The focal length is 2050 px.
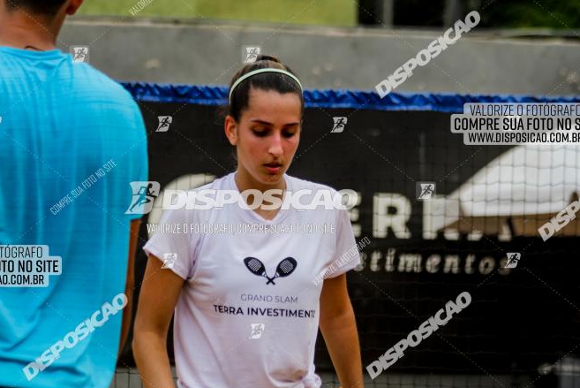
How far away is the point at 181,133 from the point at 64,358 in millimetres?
9041

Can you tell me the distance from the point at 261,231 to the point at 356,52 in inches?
442

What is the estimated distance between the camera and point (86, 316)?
467 centimetres

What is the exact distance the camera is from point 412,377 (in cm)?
1415

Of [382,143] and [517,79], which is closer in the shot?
[382,143]

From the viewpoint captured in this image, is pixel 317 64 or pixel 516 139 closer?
pixel 516 139

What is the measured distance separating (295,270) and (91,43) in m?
10.8

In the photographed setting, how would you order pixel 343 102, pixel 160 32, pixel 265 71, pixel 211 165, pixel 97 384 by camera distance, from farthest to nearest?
pixel 160 32, pixel 211 165, pixel 343 102, pixel 265 71, pixel 97 384

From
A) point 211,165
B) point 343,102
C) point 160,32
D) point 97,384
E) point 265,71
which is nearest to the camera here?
point 97,384

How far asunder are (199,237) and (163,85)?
4.55 m

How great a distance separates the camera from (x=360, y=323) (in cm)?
1440

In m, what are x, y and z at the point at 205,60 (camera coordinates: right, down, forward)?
(-0.72, -1.13, 17.46)

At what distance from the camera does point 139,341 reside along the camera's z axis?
6.65m

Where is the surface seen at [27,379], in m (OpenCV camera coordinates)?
(-0.56, 0.39, 4.34)

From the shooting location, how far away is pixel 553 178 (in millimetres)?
15103

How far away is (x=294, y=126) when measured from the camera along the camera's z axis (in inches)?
272

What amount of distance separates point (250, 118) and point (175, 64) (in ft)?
34.9

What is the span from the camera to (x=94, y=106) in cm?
470

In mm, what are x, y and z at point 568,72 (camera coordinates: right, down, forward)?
(2485, -1085, 18343)

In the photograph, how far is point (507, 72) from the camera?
18.3 m

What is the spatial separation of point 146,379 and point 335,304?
0.98 meters

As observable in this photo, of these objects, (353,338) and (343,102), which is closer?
(353,338)

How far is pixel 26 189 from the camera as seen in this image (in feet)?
14.8
